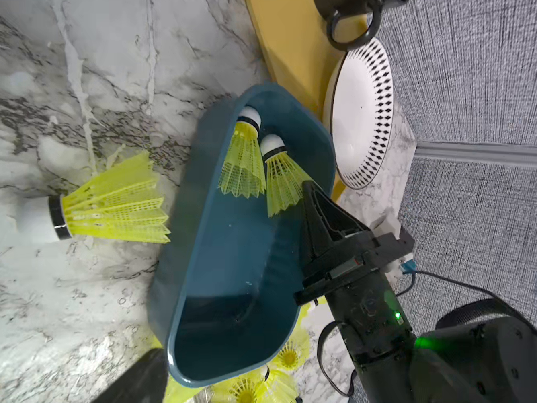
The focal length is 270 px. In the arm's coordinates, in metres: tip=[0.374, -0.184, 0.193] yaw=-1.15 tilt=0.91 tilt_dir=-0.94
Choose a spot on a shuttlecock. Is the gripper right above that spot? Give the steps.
Shuttlecock: pixel (112, 207)
Going straight down, the gripper lands at: (98, 234)
Offset right in the image ≈ -0.001 m
Offset up in the image ≈ 0.028 m
Image right, in the arm's axes = (cos(yaw), sin(yaw)) = (cos(-1.15), sin(-1.15)) = (0.408, -0.913)
Image up, in the arm's axes = (-sin(yaw), cos(yaw)) = (0.913, 0.408)
Move = offset right · image right + offset up · image up = -0.001 · (0.408, -0.913) + 0.028 · (0.913, 0.408) = (0.025, 0.012) m
Target = tip + move = (0.374, -0.184) + (0.025, 0.012) = (0.399, -0.172) m
Length of the move = √(0.025² + 0.012²) = 0.028 m
Lined up (within 0.02 m)? 0.028 ≥ 0.02, so no
